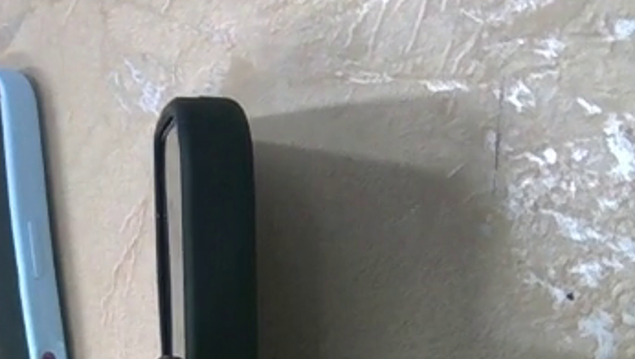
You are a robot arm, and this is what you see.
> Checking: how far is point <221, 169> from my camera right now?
0.126 metres
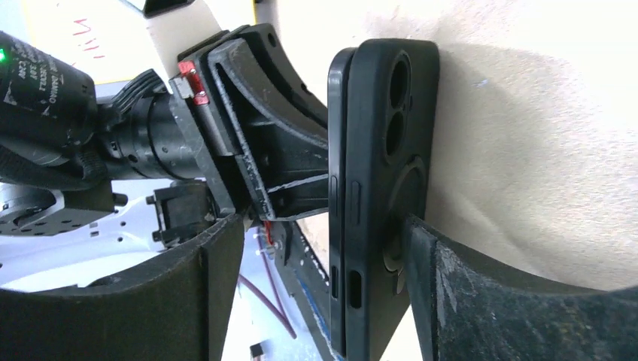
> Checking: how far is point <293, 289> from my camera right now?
0.445 metres
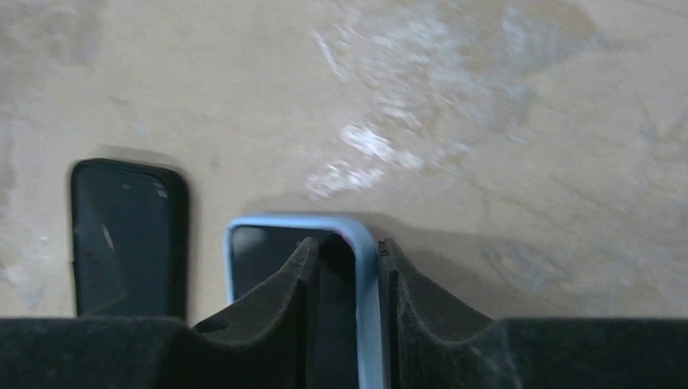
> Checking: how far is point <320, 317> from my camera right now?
0.162 metres
